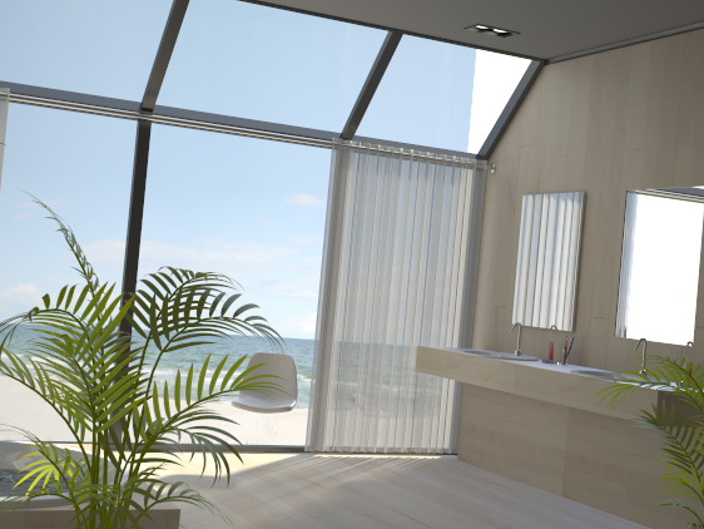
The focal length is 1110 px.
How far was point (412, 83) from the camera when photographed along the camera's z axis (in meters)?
18.0

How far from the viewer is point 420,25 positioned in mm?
6742

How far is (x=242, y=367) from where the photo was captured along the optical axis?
1753 cm

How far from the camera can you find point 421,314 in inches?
300

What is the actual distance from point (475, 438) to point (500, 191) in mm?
1717

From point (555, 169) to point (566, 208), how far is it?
1.05 feet

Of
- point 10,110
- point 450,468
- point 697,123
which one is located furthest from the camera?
point 10,110

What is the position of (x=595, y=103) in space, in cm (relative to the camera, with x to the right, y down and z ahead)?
(151, -100, 687)

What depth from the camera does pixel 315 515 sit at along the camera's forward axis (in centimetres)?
548

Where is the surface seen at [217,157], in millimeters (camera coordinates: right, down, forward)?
(-2118, -1686, 17447)

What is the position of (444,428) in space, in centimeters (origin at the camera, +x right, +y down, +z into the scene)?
(64, 114, 772)

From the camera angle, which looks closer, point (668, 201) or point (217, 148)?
point (668, 201)

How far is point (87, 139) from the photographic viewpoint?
55.4 feet

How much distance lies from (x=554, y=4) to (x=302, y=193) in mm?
11887

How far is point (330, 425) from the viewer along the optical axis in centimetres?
737

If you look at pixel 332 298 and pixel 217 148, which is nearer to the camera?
pixel 332 298

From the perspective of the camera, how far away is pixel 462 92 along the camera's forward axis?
710 inches

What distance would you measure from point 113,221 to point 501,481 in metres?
11.3

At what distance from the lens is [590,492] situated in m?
6.38

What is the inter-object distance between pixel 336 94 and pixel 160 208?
3343 mm

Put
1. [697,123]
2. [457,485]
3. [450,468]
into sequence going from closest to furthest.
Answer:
[697,123] < [457,485] < [450,468]

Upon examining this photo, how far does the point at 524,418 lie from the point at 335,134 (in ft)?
7.38
